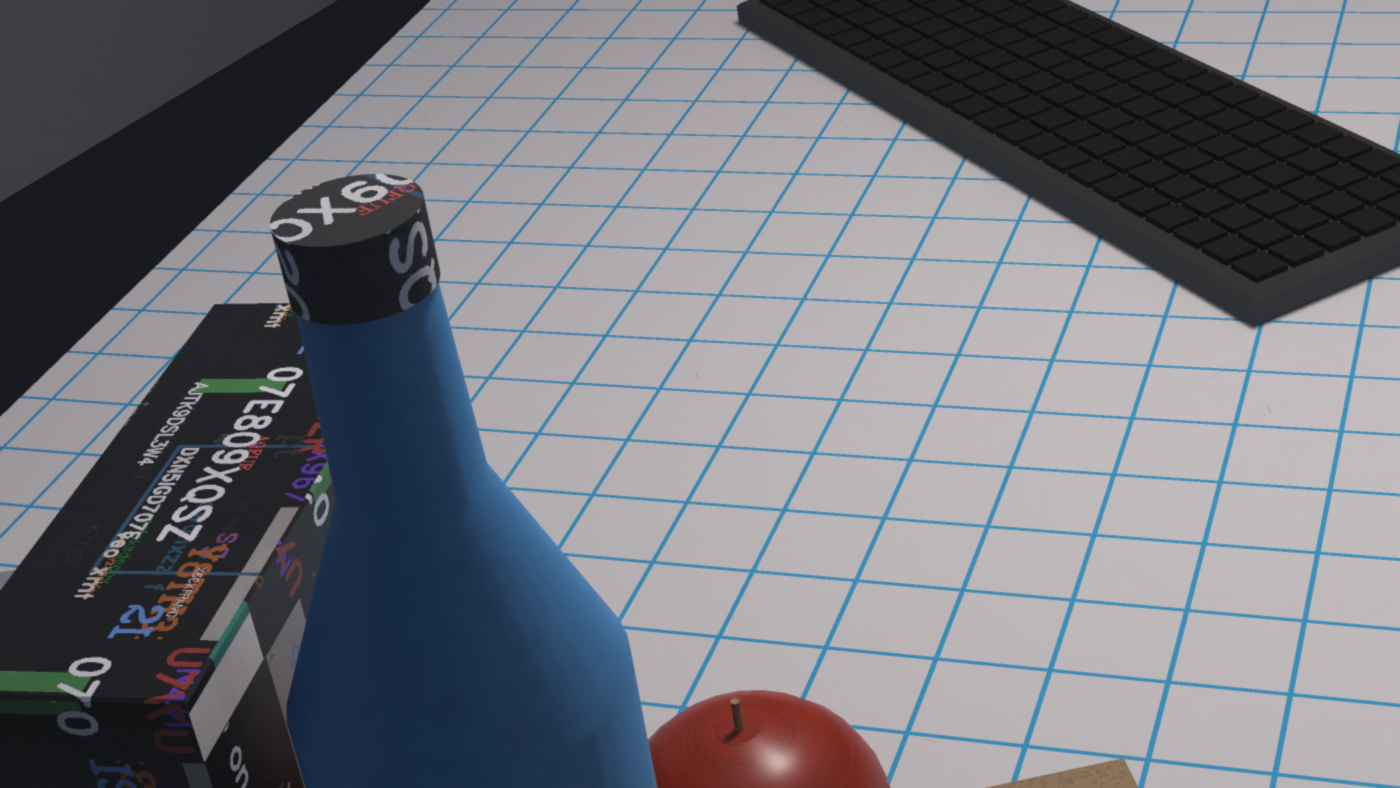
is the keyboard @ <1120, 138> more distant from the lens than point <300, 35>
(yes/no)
no
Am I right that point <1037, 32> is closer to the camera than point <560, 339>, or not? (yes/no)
no
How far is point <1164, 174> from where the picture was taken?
1.032 metres
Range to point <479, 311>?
1.045 metres
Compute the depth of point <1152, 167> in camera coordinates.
1.039 metres
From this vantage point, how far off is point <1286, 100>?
1.116 metres
